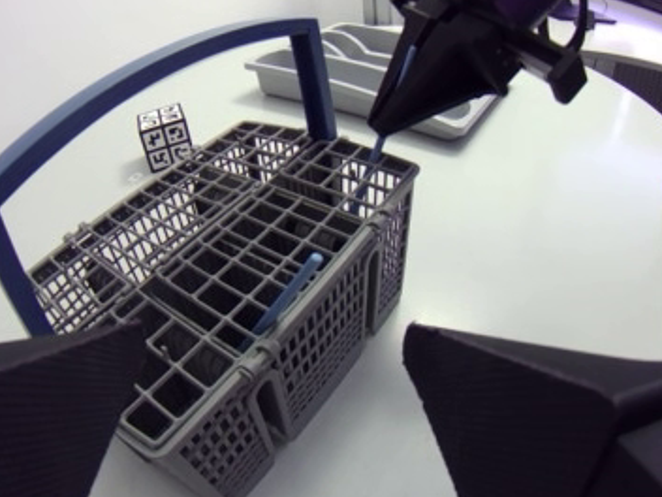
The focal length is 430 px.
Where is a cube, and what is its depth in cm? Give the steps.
Pixel: (164, 132)
Edges: (143, 145), (188, 130)
Apparent size = √((188 - 143)² + (145 - 130)²) = 47 px
Real size ≈ 5.8 cm
Depth = focal length × real size / apparent size = 430 × 5.8 / 47 = 53.1 cm
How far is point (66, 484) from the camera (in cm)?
6.2
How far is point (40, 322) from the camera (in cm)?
15.3
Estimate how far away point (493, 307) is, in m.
0.30
